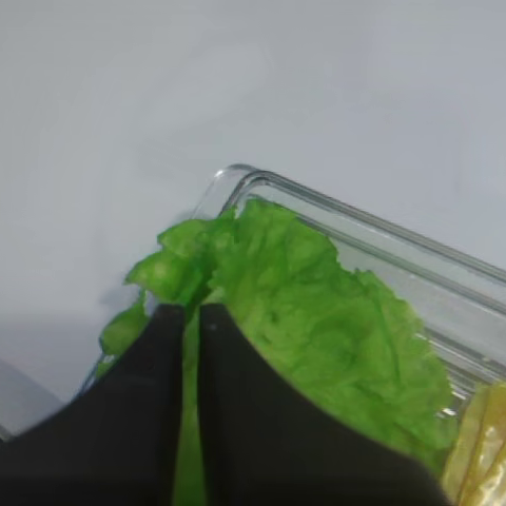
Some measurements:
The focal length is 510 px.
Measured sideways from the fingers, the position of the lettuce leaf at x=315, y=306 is four centimetres to the right.
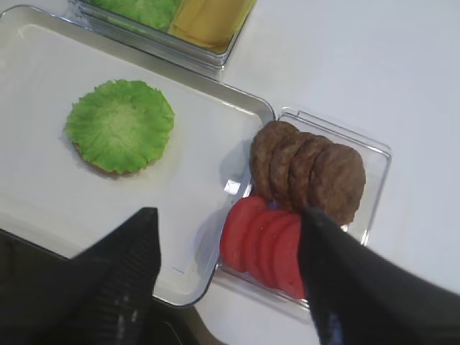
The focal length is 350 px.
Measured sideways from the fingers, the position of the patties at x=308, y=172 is eight centimetres to the right.
